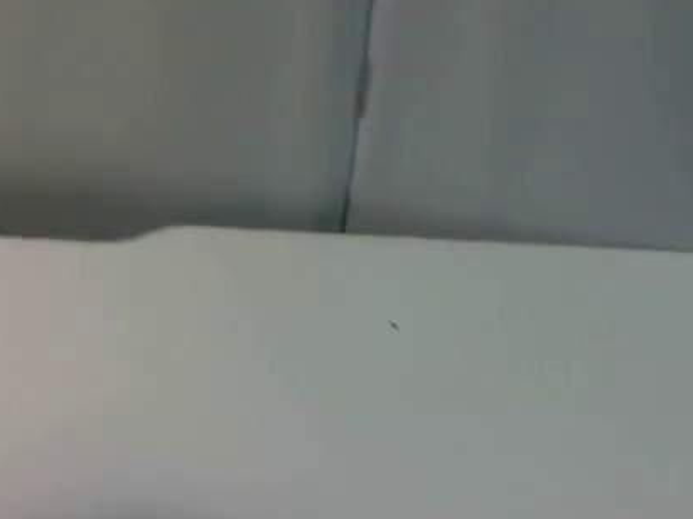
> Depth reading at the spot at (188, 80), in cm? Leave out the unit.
74.9
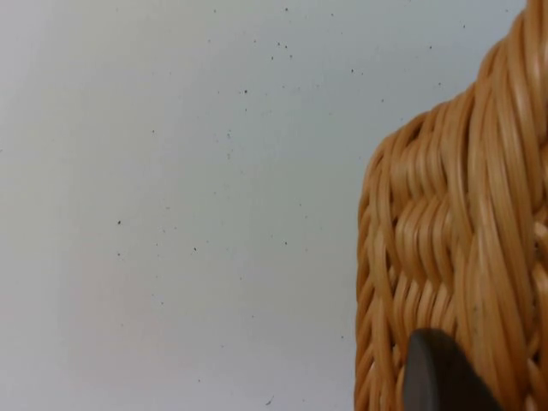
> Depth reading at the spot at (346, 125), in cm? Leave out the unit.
29.9
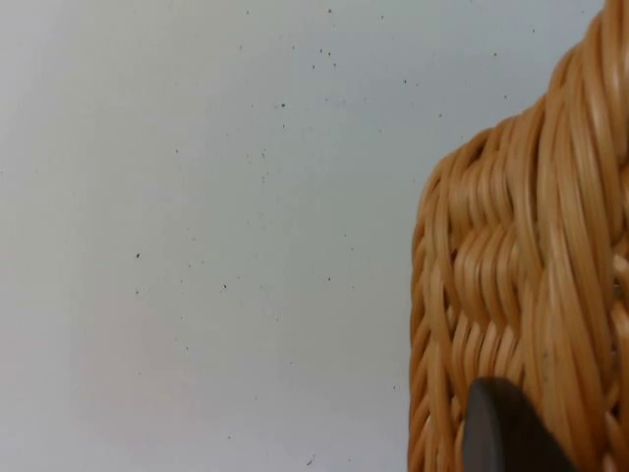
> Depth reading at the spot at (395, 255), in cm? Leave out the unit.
29.8
